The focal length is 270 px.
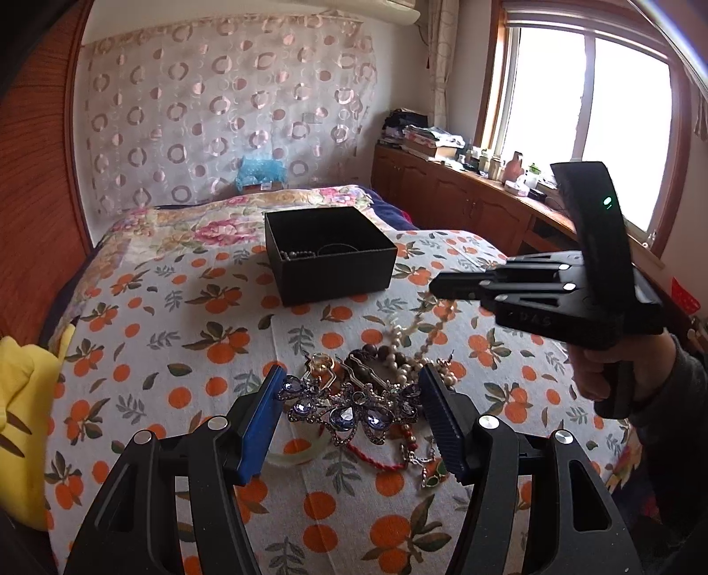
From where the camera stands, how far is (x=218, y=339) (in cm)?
23.3

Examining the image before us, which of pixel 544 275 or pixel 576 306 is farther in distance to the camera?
pixel 544 275

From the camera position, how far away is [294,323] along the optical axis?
10.33 inches

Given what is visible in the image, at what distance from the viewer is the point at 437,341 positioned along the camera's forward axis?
10.52 inches

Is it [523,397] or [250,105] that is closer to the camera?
[523,397]

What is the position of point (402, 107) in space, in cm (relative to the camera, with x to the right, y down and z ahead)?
(42.4, -168.8, 191.1)

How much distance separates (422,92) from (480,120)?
25.60 inches

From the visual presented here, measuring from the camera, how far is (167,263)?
315 mm

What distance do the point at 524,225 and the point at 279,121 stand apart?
1.775 metres

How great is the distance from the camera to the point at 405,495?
0.149 m

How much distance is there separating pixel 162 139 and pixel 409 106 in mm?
2021

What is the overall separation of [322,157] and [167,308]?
204.0 centimetres

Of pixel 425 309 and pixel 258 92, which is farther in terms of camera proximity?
pixel 258 92

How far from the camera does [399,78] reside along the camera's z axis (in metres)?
1.720

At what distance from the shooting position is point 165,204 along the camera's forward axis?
5.228 ft

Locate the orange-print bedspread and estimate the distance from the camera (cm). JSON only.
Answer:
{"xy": [186, 354], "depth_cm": 21.3}

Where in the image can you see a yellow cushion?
(27, 398)

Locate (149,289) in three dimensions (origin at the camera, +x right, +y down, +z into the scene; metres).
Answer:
(-0.254, -0.015, 0.271)

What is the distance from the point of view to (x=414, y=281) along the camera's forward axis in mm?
346
